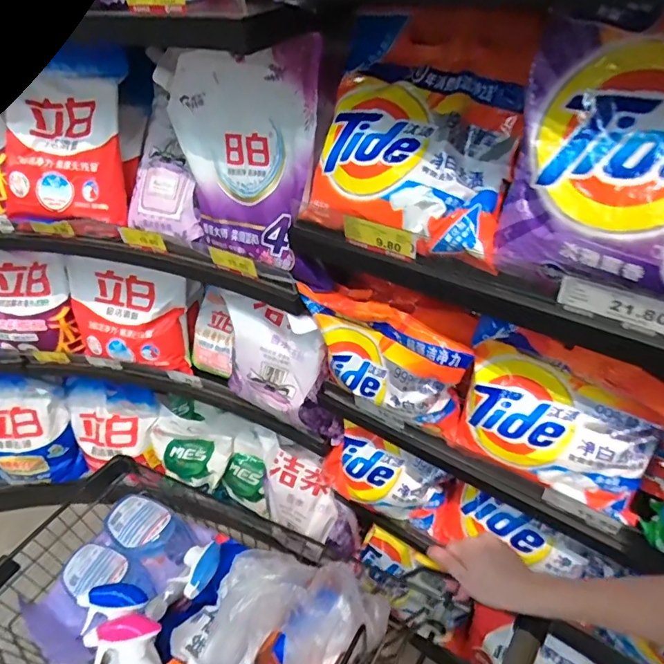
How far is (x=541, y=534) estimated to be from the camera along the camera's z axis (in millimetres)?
760

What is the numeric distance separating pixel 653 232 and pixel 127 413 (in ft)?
4.585

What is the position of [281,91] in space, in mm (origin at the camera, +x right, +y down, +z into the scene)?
(-63, -301, 605)

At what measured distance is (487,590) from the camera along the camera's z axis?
19.79 inches

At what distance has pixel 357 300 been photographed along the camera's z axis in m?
0.664

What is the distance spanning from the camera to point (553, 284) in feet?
1.489

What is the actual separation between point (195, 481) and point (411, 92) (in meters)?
1.216

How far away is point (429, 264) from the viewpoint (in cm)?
52.2

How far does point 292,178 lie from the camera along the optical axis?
2.069 ft

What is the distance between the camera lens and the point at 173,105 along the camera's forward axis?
689 millimetres

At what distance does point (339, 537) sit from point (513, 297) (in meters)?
0.855

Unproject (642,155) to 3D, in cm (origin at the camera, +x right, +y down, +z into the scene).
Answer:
(23.3, -13.3, 36.3)

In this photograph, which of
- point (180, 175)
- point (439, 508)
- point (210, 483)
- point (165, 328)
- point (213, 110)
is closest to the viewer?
point (213, 110)

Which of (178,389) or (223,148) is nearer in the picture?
(223,148)

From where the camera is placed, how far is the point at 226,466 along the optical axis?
1.363 m

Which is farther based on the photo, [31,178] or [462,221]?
[31,178]

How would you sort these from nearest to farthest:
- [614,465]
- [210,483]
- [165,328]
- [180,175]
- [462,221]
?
[462,221]
[614,465]
[180,175]
[165,328]
[210,483]

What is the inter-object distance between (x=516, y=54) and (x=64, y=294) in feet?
3.410

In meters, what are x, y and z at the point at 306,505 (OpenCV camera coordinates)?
(-0.058, 0.400, 1.116)

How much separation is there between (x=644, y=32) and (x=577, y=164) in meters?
0.093

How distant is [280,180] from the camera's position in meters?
0.649

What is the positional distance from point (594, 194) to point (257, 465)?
114.1cm

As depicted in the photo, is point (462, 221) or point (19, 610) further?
point (19, 610)
